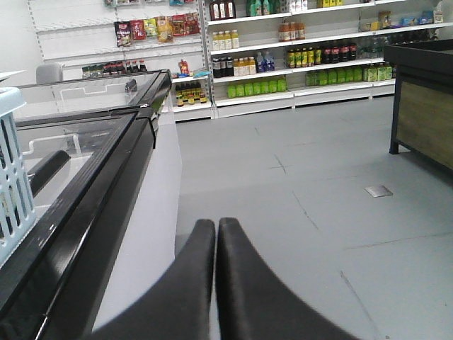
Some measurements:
If the basket at x=13, y=170 swapped spots with whatever lies at the centre of the frame, would the centre item head right or left?
=> left
Is the freezer at x=107, y=177 in the direction the gripper goes when it moves right in the camera image?
=> no
